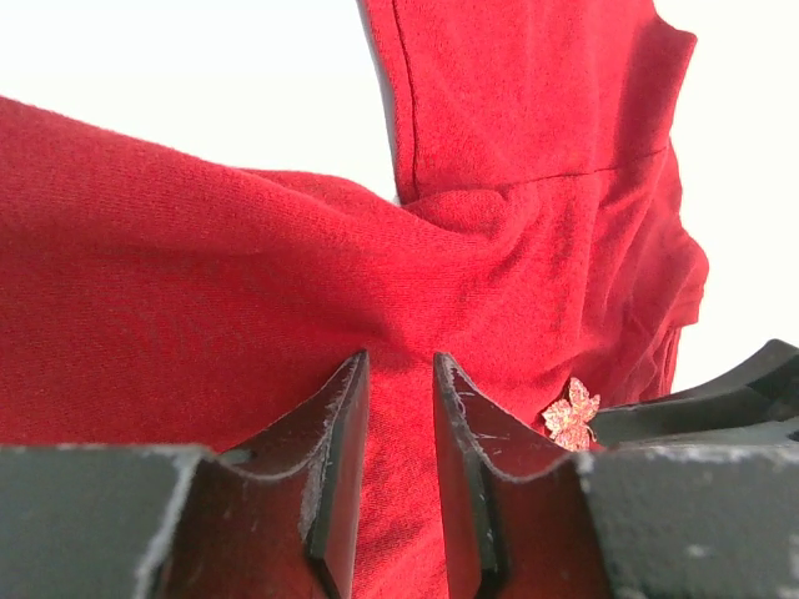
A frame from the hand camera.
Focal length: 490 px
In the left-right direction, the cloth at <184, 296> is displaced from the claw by 4.9 centimetres left.
